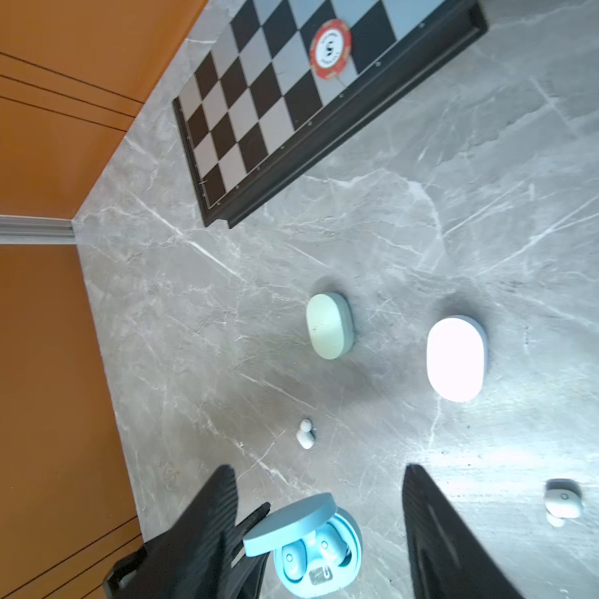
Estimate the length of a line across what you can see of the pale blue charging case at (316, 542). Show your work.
True size: about 5.7 cm
Edges: (277, 574), (350, 515)
Apparent size = sqrt((350 - 277)^2 + (574 - 515)^2) = 94 px
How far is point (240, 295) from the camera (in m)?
0.425
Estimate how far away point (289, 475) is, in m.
0.400
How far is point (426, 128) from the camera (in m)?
0.271
